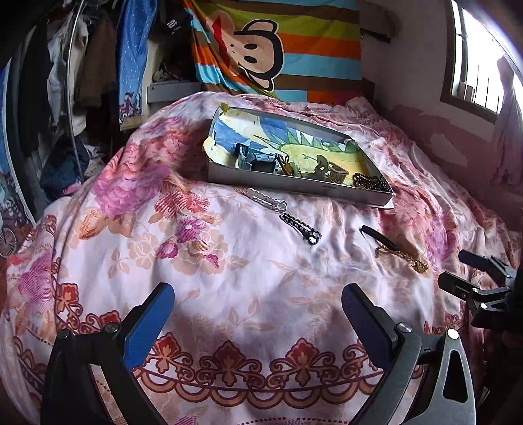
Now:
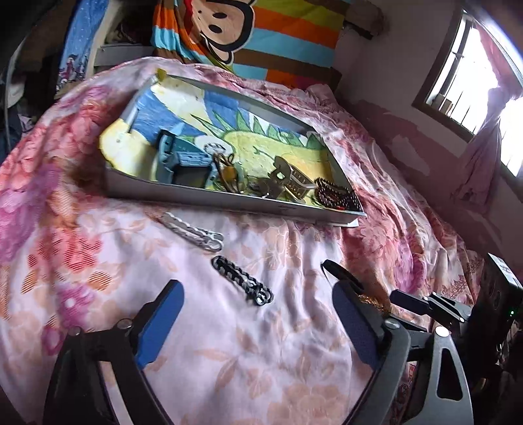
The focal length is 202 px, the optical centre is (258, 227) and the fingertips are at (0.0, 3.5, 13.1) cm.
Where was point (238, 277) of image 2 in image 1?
[297, 224]
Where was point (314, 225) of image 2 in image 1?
[354, 205]
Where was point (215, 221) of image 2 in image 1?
[281, 196]
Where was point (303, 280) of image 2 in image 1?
[344, 235]
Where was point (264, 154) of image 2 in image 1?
[311, 158]
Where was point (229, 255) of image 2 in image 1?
[291, 213]
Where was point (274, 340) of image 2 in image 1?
[322, 262]
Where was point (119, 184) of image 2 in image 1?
[216, 172]
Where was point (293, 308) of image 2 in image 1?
[336, 247]
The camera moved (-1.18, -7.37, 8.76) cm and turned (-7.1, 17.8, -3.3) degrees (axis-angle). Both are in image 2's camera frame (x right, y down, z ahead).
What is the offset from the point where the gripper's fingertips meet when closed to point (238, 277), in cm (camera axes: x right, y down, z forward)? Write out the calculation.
Same point in image 1: (297, 224)
Lens distortion: small
Corrected for the turn = (297, 224) rotated by (7.1, -17.8, 3.3) degrees = (235, 199)
Shift in y = 199 - 277 = -78 px
Pixels from centre = 199 - 227 = -28 px
Depth = (focal length * move down - pixels from centre * move ahead) / shift = (202 * (-7.37) - (-28) * 8.76) / (-78) = (-1488.74 - (-245.28)) / (-78) = -1243.46 / (-78) = 15.9 cm
Right of the camera = (x - centre x) * depth / focal length = (238 - 258) * 15.9 / 202 = -1.6 cm
Down from the camera = (y - centre y) * depth / focal length = (277 - 227) * 15.9 / 202 = 3.9 cm
From the fingertips = (right, down, depth) - fingertips = (-1.6, 3.9, 15.9) - (0.0, 3.5, 13.1) = (-1.6, 0.4, 2.8) cm
Between the fingers? no
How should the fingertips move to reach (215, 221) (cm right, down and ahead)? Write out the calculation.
Same point in image 1: (281, 196)
Lens distortion: small
Corrected for the turn = (281, 196) rotated by (7.1, -17.8, 3.3) degrees = (220, 169)
Shift in y = 169 - 221 = -52 px
Pixels from centre = 169 - 227 = -58 px
Depth = (focal length * move down - pixels from centre * move ahead) / shift = (202 * (-7.37) - (-58) * 8.76) / (-52) = (-1488.74 - (-508.08)) / (-52) = -980.66 / (-52) = 18.9 cm
Right of the camera = (x - centre x) * depth / focal length = (215 - 258) * 18.9 / 202 = -4.0 cm
Down from the camera = (y - centre y) * depth / focal length = (221 - 227) * 18.9 / 202 = -0.6 cm
From the fingertips = (right, down, depth) - fingertips = (-4.0, -0.6, 18.9) - (0.0, 3.5, 13.1) = (-4.0, -4.1, 5.8) cm
Between the fingers? no
